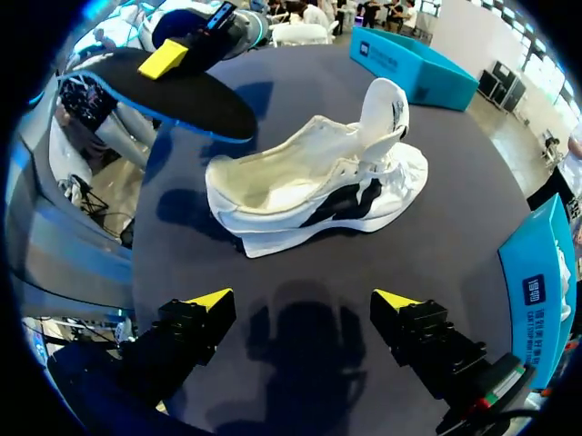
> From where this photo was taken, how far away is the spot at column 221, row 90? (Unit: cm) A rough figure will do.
13
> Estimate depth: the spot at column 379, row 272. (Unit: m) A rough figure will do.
0.22
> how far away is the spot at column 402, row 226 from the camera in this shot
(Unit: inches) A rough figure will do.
10
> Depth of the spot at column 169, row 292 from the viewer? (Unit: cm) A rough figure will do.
21
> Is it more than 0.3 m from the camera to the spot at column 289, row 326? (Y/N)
N
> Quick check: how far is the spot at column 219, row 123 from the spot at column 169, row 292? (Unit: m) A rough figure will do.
0.23
